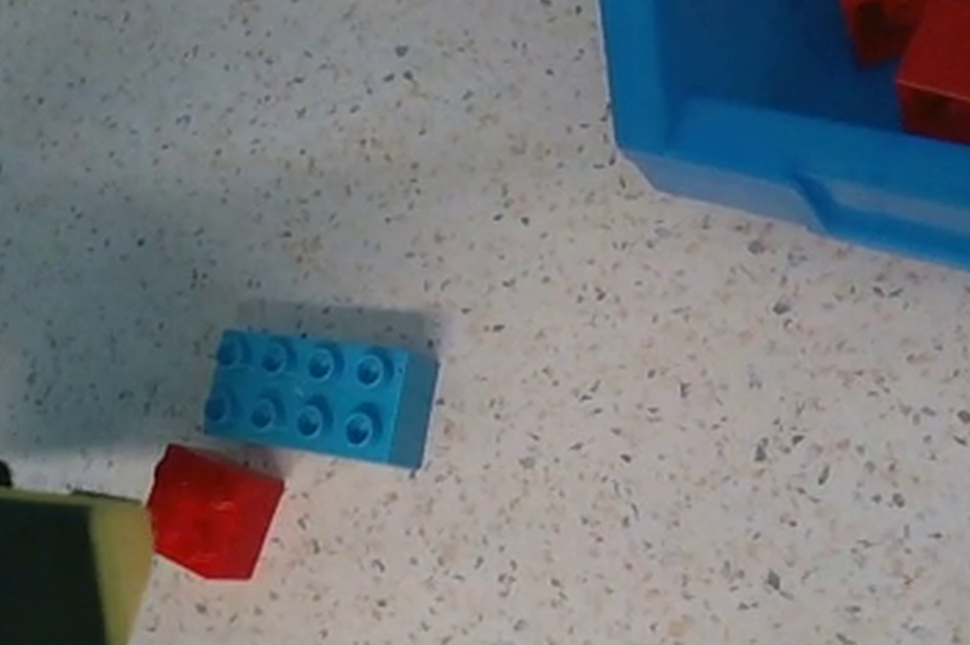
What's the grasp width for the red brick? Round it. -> My estimate is 4cm.
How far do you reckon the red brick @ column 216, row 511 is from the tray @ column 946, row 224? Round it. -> It's about 21cm.
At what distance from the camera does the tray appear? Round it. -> Estimated at 22cm.
